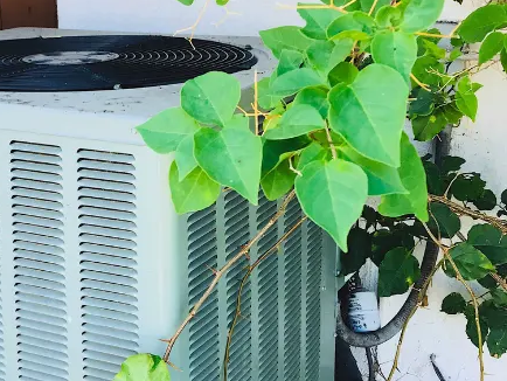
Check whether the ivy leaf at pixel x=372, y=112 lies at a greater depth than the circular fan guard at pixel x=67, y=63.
No.
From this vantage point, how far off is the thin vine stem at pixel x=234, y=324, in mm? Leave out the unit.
1752
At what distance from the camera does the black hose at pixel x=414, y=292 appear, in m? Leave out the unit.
2.267
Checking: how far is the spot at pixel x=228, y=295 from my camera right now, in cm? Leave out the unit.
175.7
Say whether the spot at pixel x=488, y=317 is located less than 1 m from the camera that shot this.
No.
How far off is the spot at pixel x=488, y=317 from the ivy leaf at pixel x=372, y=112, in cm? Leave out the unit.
94.9
